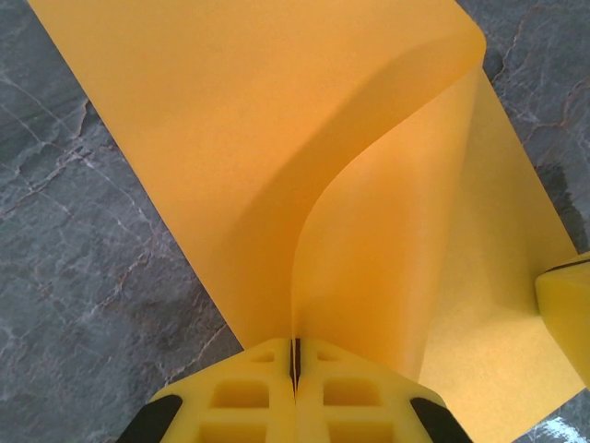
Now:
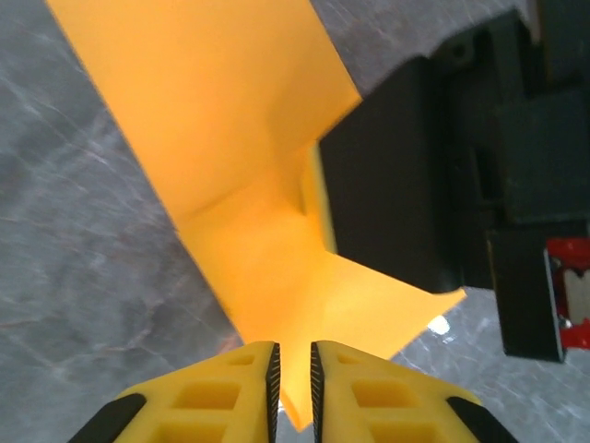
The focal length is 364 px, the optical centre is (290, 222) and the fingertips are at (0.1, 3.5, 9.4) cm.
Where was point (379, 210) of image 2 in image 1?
out of view
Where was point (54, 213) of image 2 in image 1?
[23, 245]
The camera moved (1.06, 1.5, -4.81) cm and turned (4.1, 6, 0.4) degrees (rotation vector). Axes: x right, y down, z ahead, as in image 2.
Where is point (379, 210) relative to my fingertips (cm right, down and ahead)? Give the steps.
Match in image 1: out of view, so can't triangulate
Depth ≈ 9.8 cm
Right of the camera = (x − centre x) × depth / focal length = (379 − 290) × 9.8 / 364 = 2.4 cm
Down from the camera = (y − centre y) × depth / focal length = (210 − 222) × 9.8 / 364 = -0.3 cm
Offset = (right, down, depth) − fingertips = (2.4, -0.3, 9.8) − (0.1, 3.5, 9.4) = (2.3, -3.8, 0.4) cm
Between the fingers? no
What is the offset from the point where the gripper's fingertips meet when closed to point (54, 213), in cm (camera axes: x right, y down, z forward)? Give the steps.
Match in image 1: (23, 245)
Lens distortion: small
With the camera's turn undone = (23, 245) rotated by (-4.1, -6, -0.4) degrees = (-43, 277)
Parallax in x = -43 − 54 = -97 px
Pixels from centre = -43 − 290 = -333 px
Depth = (focal length × move right − pixels from centre × move ahead) / parallax = (364 × 1.06 − (-333) × (-4.81)) / (-97) = (385.84 − 1601.73) / (-97) = -1215.89 / (-97) = 12.5 cm
Right of the camera = (x − centre x) × depth / focal length = (54 − 290) × 12.5 / 364 = -8.1 cm
Down from the camera = (y − centre y) × depth / focal length = (213 − 222) × 12.5 / 364 = -0.3 cm
Offset = (right, down, depth) − fingertips = (-8.1, -0.3, 12.5) − (0.1, 3.5, 9.4) = (-8.2, -3.8, 3.1) cm
Between the fingers? no
